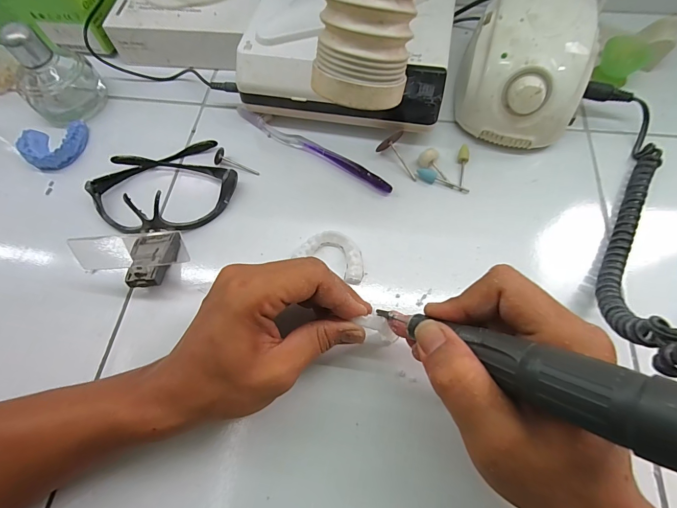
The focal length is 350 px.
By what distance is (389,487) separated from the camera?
0.234 m

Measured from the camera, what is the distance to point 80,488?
0.241 metres

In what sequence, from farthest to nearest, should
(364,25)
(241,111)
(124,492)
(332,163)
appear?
(241,111) → (332,163) → (124,492) → (364,25)

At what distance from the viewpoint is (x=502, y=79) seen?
30.3 centimetres

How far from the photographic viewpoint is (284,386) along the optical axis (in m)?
0.212

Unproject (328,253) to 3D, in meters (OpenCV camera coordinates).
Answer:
(-0.009, -0.001, 0.302)

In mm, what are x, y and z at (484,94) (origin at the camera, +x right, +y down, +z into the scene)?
(132, -143, 314)

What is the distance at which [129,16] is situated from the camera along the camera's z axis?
1.249ft

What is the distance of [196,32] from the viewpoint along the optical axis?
0.378 meters

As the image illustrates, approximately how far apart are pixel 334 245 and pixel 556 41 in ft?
0.825

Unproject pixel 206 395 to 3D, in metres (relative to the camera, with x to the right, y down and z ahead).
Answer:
(-0.077, 0.082, 0.200)

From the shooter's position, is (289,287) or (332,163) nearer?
(289,287)

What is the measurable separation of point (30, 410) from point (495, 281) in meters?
0.280

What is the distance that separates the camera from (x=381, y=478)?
0.236m

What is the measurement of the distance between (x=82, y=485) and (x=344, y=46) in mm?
339

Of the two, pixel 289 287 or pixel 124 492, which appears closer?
pixel 289 287

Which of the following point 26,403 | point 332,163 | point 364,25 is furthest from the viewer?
point 332,163

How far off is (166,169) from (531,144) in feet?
1.167

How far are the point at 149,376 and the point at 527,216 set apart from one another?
1.053ft

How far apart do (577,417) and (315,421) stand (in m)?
0.171

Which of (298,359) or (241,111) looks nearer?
(298,359)

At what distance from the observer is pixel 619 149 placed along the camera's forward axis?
1.111ft

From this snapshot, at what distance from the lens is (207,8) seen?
38.1cm
